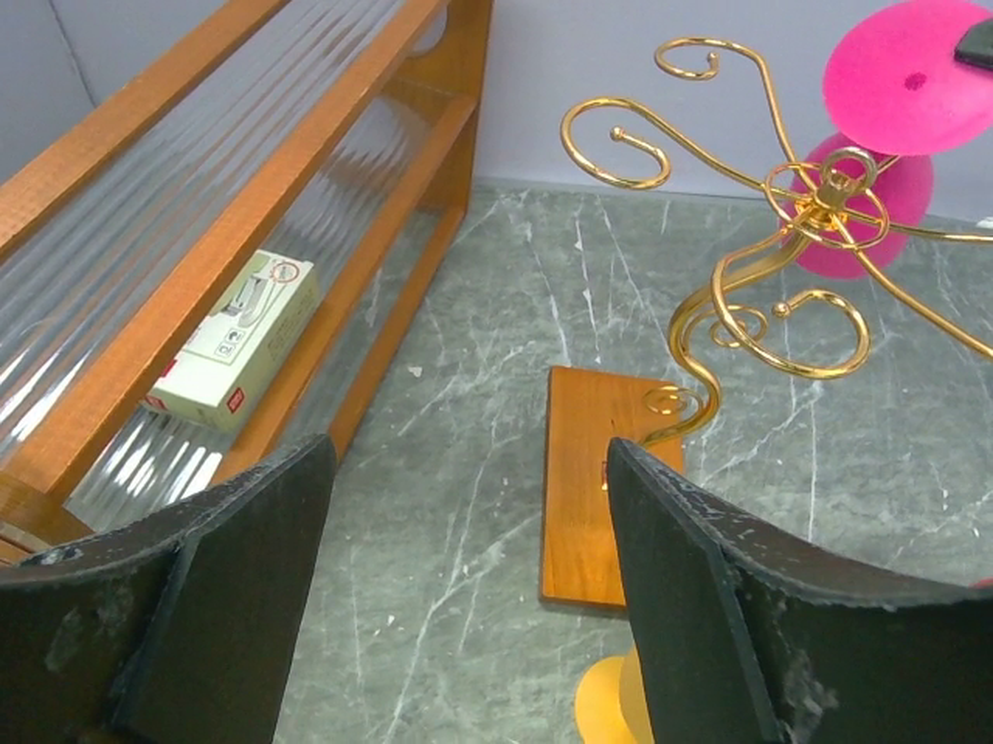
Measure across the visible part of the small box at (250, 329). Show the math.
Real size ≈ 11.5 cm
Edges: (188, 419), (299, 260)
Size in pixels = sqrt((299 - 188)^2 + (419 - 260)^2) = 194 px
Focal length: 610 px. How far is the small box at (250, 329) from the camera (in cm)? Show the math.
Depth = focal length * real size / size in pixels = 610 * 11.5 / 194 = 36.2 cm
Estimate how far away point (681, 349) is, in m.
0.366
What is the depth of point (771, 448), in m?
0.576
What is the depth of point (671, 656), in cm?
10.2
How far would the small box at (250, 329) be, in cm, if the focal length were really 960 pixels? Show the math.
Depth = focal length * real size / size in pixels = 960 * 11.5 / 194 = 56.9 cm
